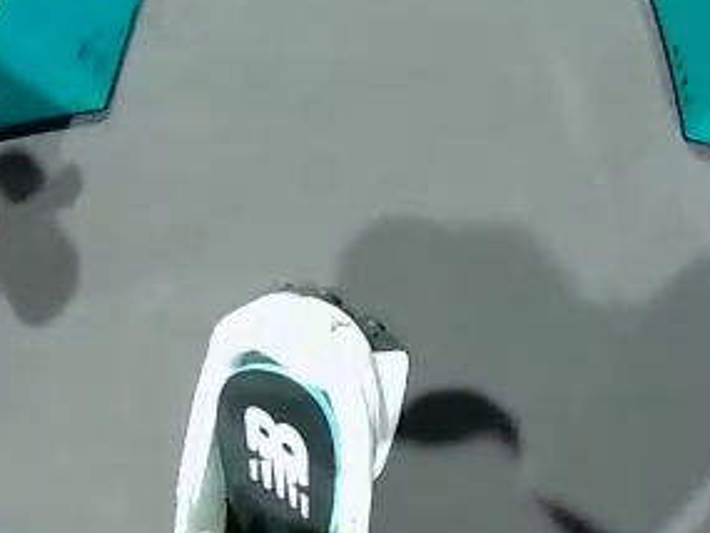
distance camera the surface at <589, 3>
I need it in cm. 32.7 cm
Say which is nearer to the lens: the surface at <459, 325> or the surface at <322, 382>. the surface at <322, 382>
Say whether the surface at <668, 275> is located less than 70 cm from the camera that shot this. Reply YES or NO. YES
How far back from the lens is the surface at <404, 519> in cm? 26.9 cm
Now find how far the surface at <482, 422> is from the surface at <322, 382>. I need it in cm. 12.1 cm
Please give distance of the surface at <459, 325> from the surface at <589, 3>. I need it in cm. 25.9 cm
